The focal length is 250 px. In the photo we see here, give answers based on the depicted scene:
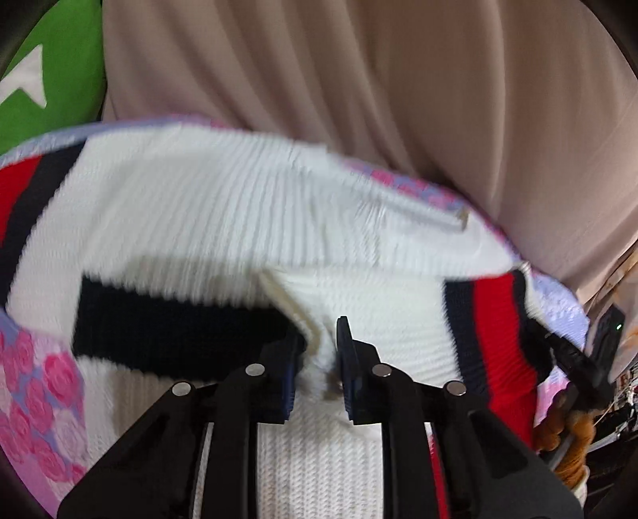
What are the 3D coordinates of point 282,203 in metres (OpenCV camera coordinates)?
(-0.024, -0.040, 0.167)

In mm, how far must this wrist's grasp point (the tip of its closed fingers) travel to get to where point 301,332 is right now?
18

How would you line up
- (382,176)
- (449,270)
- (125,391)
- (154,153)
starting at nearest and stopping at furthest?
(125,391) < (154,153) < (449,270) < (382,176)

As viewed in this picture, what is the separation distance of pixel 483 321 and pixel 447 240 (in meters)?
0.092

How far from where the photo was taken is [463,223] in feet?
0.808

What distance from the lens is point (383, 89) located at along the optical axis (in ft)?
0.724

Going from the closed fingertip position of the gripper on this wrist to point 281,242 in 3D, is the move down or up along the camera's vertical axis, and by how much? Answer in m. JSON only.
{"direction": "up", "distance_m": 0.047}

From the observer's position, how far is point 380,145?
0.298 m

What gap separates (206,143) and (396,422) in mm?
208

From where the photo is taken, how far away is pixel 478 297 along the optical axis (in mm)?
209

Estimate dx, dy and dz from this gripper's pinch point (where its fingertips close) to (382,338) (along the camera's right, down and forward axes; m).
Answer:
(0.045, 0.017, 0.027)

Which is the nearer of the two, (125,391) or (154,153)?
(125,391)

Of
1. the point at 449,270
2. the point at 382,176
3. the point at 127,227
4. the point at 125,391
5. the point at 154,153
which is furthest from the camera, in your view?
the point at 382,176

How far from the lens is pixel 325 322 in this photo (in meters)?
0.121

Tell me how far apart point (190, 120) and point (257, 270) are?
174 mm

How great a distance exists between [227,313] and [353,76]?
0.260 m

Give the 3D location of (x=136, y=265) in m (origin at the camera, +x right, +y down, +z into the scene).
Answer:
(-0.102, 0.002, 0.112)

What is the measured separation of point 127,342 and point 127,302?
22 millimetres

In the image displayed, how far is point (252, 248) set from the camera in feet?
0.478

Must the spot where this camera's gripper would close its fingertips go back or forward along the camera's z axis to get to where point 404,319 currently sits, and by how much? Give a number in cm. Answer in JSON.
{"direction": "forward", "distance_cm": 3.8}

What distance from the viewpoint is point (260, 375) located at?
75 mm

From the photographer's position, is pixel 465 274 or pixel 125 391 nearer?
pixel 125 391

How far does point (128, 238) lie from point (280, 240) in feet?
0.320

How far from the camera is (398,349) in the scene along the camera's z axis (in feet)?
0.522

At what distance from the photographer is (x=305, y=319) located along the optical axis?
0.120m

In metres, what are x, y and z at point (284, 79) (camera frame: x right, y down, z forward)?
(-0.036, -0.204, 0.219)
